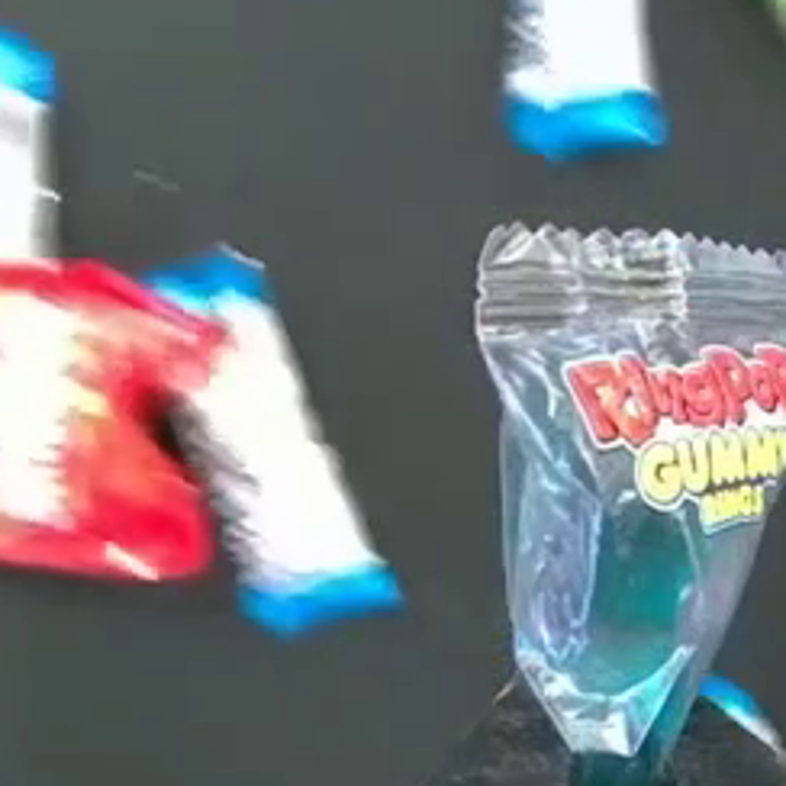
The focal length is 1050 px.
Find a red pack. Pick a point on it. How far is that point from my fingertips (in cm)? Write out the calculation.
Where the fingertips would meet: pixel (596, 719), depth ≈ 11.0 cm
Red pack: pixel (59, 494), depth ≈ 25.0 cm
Ahead = object depth - fingertip depth = 25.0 - 11.0 = 14.0 cm
Right of the fingertips ≈ -11.6 cm
Down from the fingertips ≈ -2.9 cm
Distance = sqrt(ahead^2 + right^2 + down^2) = sqrt(14.0^2 + (-11.6)^2 + (-2.9)^2) = 18.4 cm
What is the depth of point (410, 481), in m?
0.281
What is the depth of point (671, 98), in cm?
28.5
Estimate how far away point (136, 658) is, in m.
0.271
